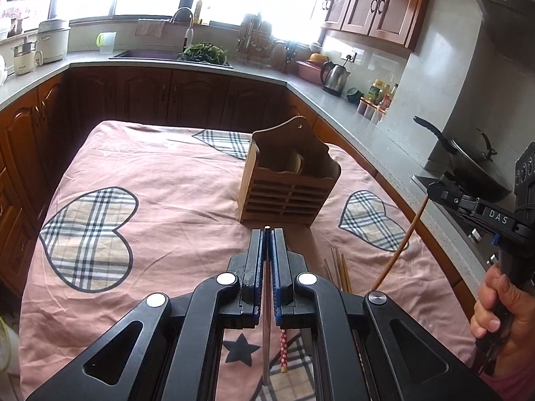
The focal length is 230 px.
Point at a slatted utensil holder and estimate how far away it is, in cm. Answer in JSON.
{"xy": [288, 186], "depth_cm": 36.0}
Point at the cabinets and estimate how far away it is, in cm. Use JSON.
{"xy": [142, 93], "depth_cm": 115.6}
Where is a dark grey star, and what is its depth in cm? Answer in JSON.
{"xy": [240, 348], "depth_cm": 21.3}
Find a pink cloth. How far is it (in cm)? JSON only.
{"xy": [172, 193], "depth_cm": 39.5}
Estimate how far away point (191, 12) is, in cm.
124.6
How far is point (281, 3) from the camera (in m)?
1.621
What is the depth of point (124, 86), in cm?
108.3
